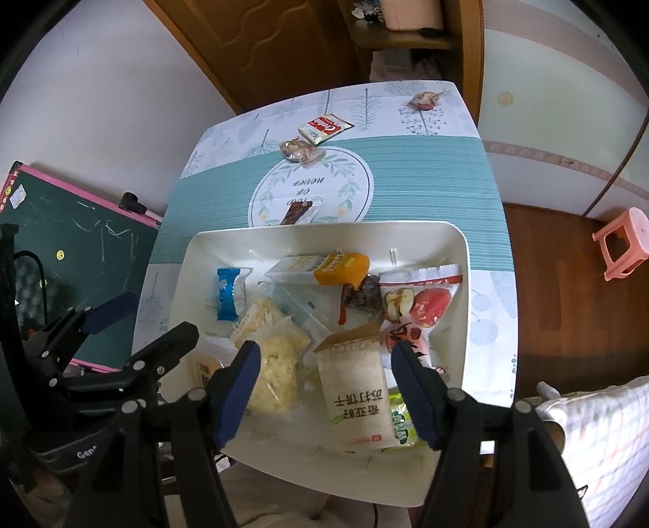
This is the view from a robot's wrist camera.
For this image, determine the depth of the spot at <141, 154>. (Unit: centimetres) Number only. 77.6
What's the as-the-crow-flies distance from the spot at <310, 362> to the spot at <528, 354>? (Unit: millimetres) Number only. 941
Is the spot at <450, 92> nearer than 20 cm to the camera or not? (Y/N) N
